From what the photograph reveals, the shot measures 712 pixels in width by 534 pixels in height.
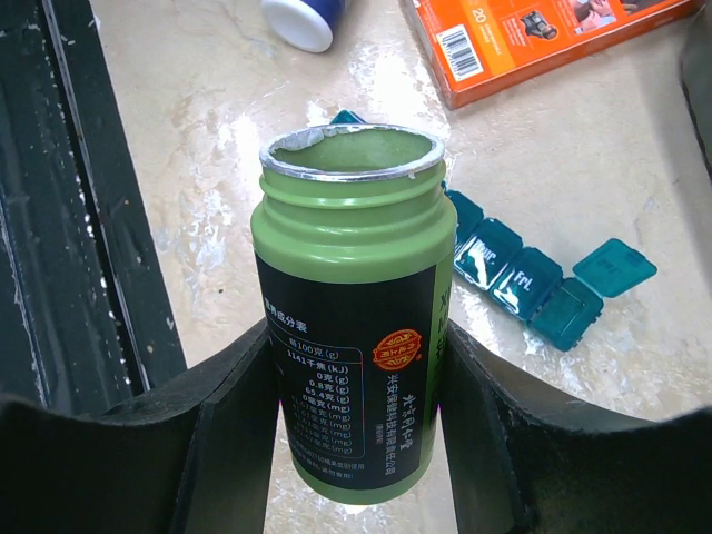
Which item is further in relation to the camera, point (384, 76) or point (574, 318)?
point (384, 76)

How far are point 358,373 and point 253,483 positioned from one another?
3.6cm

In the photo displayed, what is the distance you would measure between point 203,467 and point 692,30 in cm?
34.7

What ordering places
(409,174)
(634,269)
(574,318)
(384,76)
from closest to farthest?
(409,174)
(634,269)
(574,318)
(384,76)

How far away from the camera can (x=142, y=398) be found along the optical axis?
8.0cm

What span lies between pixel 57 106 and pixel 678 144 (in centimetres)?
44.2

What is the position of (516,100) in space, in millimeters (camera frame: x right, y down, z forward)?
(103, -117, 294)

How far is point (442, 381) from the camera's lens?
131mm

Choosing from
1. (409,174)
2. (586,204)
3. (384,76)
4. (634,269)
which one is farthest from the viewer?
(384,76)

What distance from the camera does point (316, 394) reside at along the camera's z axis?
10.8 centimetres

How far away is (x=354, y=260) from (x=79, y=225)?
1.012 feet

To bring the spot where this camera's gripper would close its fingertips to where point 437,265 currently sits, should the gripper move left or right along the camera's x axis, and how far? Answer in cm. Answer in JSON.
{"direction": "right", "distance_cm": 1.8}

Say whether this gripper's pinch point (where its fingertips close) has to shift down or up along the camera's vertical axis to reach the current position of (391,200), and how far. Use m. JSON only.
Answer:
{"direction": "up", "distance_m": 0.032}

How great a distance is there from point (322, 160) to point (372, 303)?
0.145ft

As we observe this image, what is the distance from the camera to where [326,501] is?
0.282 m

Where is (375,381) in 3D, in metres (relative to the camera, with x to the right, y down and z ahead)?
(0.003, 0.026, 0.104)

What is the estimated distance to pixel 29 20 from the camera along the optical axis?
1.114ft

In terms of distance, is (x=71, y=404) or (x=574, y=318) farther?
(x=71, y=404)

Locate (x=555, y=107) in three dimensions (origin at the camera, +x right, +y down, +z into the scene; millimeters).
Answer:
(128, -111, 291)

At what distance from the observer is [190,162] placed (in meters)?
0.315

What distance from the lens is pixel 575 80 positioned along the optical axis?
0.291m

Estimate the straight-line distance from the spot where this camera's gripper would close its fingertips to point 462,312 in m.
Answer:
0.149

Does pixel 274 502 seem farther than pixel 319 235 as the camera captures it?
Yes

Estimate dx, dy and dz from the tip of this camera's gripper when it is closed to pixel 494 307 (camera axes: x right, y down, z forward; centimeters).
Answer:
(8.5, 0.4, 13.2)

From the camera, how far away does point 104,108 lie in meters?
0.330

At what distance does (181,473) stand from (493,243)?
0.753 feet

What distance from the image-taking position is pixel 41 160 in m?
0.324
